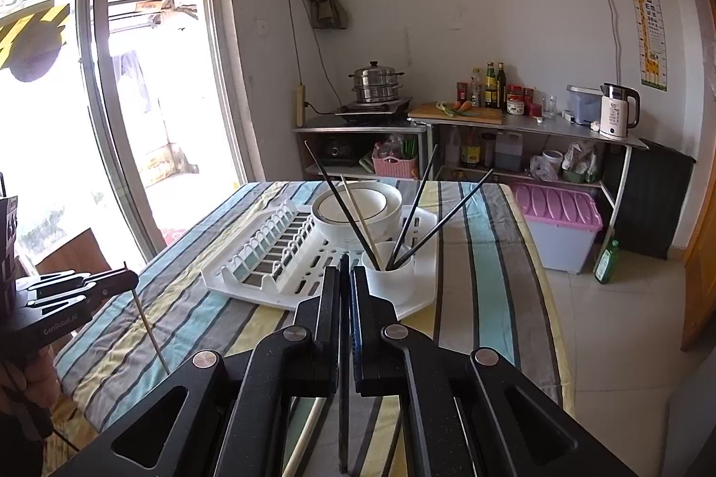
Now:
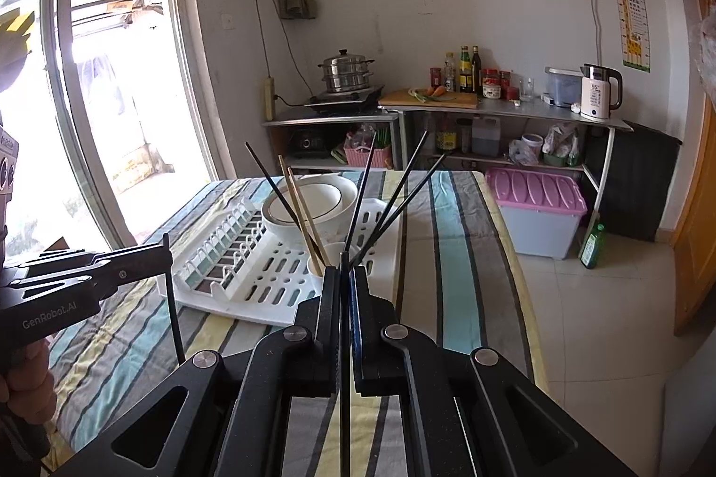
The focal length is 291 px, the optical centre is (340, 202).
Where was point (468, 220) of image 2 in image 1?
[498, 228]
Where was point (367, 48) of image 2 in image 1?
[396, 60]
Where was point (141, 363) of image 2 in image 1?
[186, 352]
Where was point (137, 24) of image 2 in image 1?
[165, 25]
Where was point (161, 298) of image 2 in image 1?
[206, 290]
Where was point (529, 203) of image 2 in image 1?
[548, 218]
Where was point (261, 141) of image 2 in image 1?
[291, 147]
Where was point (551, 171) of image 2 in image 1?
[570, 187]
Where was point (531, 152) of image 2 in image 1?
[551, 168]
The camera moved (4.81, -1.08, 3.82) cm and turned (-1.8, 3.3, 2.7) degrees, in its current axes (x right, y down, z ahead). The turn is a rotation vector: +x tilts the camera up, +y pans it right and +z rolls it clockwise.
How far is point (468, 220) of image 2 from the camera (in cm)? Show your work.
Match in image 1: (498, 228)
Lens distortion: too large to triangulate
Depth ≈ 46.8 cm
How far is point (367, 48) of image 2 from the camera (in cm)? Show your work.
Match in image 1: (396, 60)
Lens distortion: too large to triangulate
Depth ≈ 153.8 cm
